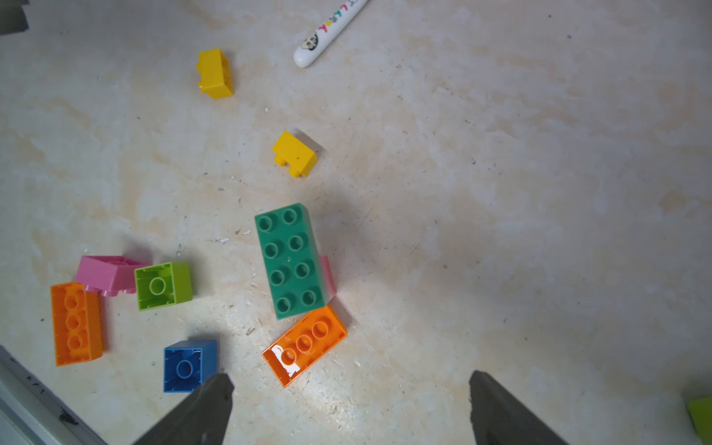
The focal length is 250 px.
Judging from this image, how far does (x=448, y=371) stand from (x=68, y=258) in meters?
0.346

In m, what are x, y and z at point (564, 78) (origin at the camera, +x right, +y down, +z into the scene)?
(0.178, -0.122, 0.207)

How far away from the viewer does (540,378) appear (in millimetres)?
194

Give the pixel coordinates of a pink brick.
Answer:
(327, 275)

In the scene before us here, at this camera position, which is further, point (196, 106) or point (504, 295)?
point (196, 106)

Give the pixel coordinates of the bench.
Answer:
(501, 193)

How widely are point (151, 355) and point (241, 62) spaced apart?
0.254m

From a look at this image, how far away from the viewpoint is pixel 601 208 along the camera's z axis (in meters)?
0.199

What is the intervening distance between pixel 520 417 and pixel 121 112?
0.342 metres

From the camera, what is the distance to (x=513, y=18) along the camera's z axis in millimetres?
213

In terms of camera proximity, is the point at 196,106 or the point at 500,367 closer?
the point at 500,367

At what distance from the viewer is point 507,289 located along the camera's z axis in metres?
0.200

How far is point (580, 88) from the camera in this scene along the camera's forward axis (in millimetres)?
206

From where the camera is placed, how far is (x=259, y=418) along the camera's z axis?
20.6cm

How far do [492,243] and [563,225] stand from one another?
0.058 m

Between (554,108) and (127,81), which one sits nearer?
(554,108)

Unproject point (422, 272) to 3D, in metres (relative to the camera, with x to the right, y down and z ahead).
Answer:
(0.059, 0.028, 0.205)

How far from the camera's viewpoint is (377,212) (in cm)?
21.1

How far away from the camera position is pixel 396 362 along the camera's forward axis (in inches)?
7.94
